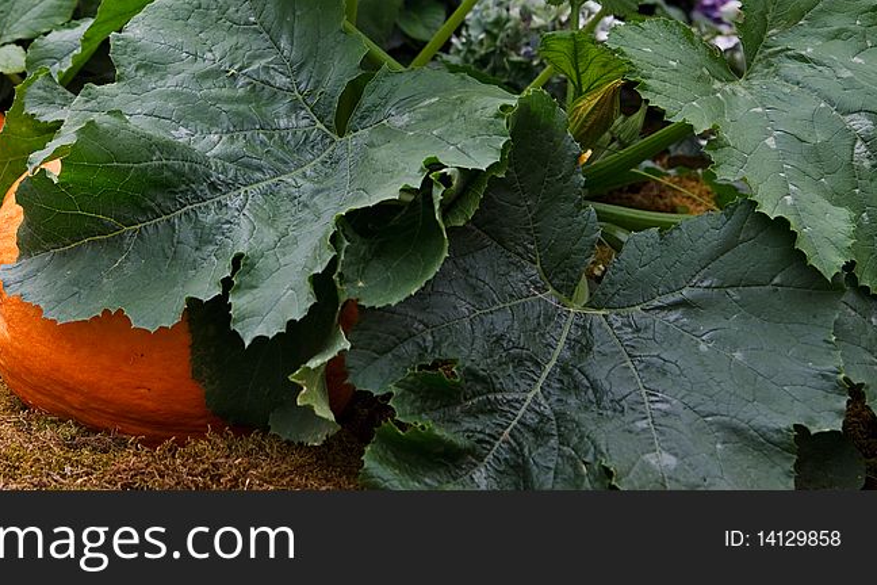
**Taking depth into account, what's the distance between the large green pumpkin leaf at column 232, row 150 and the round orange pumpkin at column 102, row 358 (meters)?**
0.21 m

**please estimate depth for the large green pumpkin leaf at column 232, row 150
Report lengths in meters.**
1.57 m

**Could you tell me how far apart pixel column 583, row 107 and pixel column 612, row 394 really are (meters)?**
0.30 m

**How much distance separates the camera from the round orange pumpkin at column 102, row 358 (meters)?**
1.60 m

